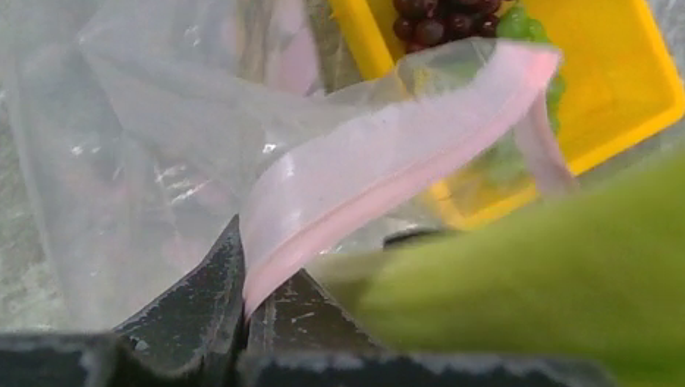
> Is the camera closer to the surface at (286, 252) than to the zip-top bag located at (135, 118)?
Yes.
